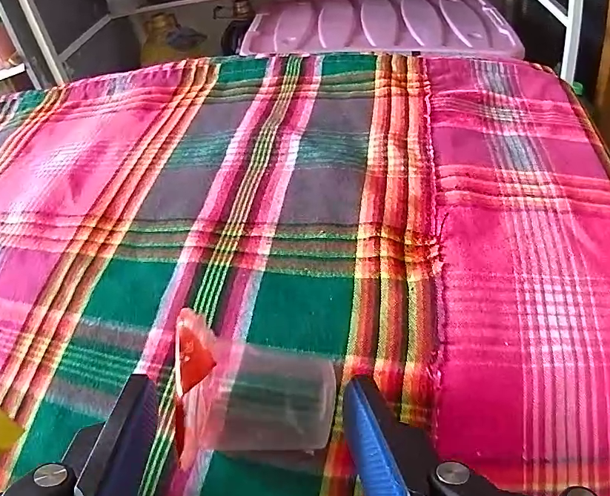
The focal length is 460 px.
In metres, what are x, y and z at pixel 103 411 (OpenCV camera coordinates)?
(-0.071, 0.058, 0.144)

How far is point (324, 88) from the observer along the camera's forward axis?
0.899ft

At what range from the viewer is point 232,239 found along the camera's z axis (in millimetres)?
194

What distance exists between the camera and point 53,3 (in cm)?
74.7

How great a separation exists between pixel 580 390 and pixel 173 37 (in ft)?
3.772

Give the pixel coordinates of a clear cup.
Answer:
(273, 405)

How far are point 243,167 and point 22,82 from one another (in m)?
0.938

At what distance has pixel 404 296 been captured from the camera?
0.162m

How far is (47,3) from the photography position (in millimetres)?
725

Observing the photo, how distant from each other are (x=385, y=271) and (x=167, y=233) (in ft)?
0.329

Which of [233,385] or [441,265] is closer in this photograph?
[233,385]

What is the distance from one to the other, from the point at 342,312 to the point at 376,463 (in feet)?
0.252

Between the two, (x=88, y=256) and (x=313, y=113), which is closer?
(x=88, y=256)

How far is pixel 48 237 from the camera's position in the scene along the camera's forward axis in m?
0.213

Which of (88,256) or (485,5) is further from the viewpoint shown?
(485,5)

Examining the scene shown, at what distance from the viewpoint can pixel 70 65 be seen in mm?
830

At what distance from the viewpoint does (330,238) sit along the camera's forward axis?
186 mm

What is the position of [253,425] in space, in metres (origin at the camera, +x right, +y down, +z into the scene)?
(-0.015, 0.056, 0.136)
